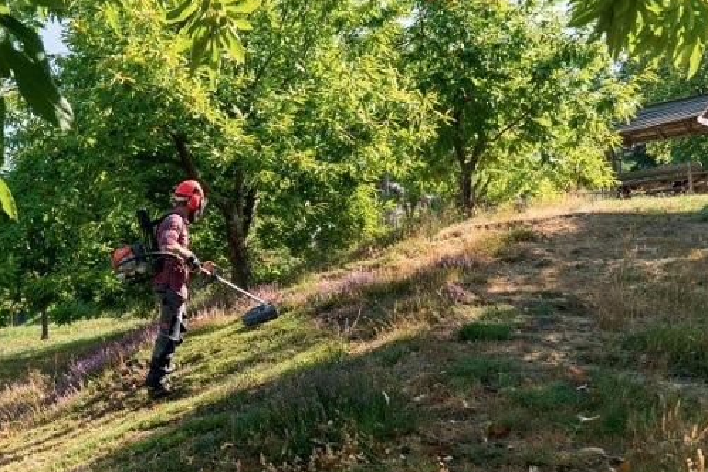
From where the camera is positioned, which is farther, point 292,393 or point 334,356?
point 334,356

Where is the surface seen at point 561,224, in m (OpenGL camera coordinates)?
(3.44, 0.14, -12.56)

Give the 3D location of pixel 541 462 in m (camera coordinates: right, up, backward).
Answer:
(1.15, -1.44, -4.44)

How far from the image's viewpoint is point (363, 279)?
1061 centimetres

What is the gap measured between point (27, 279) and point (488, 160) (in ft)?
38.5

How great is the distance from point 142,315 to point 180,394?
8.11 m

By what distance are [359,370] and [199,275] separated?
1283cm

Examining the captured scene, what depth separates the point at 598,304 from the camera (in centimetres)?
811

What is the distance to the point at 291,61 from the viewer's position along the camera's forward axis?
1285 cm

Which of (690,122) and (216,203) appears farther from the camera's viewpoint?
(690,122)

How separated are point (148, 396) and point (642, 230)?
27.2 feet

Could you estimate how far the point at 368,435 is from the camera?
4.94 m

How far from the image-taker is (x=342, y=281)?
1087 centimetres

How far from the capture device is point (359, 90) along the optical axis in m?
12.9

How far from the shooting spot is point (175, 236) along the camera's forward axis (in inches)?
329

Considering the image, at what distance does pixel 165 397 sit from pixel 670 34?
6367 mm

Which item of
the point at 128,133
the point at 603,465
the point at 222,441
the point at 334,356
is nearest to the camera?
the point at 603,465

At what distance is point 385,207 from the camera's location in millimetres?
16656

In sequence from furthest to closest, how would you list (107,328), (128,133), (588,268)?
(107,328)
(128,133)
(588,268)

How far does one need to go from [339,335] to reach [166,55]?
5170mm

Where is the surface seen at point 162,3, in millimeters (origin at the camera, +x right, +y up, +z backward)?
(-1508, 1803, -5347)

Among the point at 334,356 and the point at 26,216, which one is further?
the point at 26,216

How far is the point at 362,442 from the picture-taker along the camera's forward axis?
489cm
